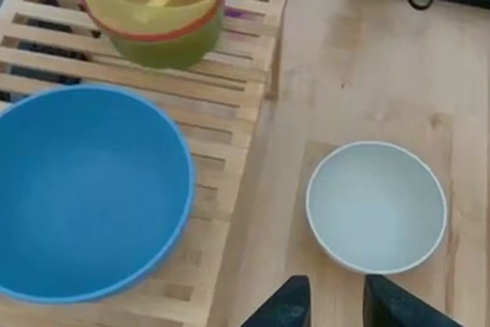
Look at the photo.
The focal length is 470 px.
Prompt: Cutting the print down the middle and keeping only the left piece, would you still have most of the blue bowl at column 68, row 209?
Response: Yes.

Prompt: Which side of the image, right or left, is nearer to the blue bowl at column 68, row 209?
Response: Left.

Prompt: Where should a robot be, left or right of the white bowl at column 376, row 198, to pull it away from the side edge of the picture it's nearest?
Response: Left.

